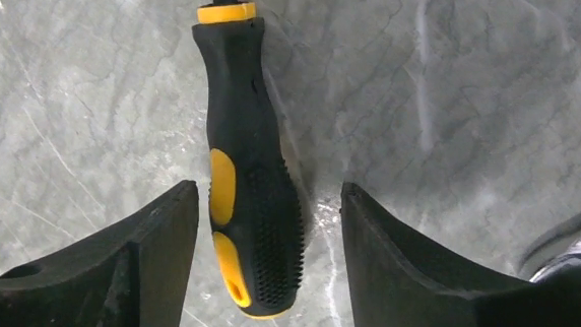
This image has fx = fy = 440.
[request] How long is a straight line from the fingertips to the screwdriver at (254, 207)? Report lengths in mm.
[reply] That's about 19 millimeters.
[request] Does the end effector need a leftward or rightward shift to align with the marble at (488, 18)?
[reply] Pretty sure it's right.
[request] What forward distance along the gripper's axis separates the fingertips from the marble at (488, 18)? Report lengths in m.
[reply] The marble at (488, 18): 0.023 meters.
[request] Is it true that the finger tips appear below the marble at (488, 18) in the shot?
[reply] Yes.
